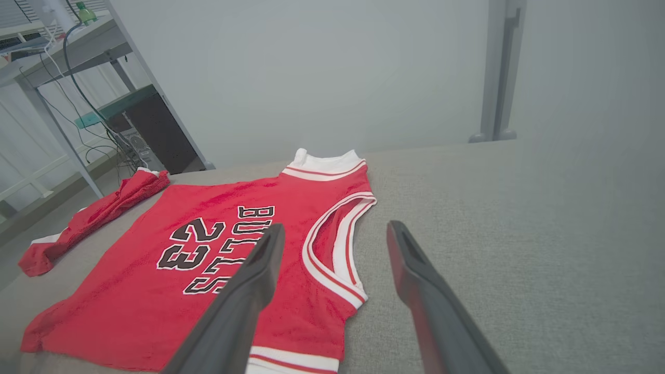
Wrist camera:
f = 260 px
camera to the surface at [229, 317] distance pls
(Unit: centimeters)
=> 6.4 cm
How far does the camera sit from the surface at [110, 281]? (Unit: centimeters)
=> 33.9 cm
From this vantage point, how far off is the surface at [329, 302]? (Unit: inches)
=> 8.9 in
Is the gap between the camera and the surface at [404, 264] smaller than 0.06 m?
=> No
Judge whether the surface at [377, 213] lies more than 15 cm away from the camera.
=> Yes
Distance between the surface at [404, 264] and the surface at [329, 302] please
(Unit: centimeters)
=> 16.6 cm
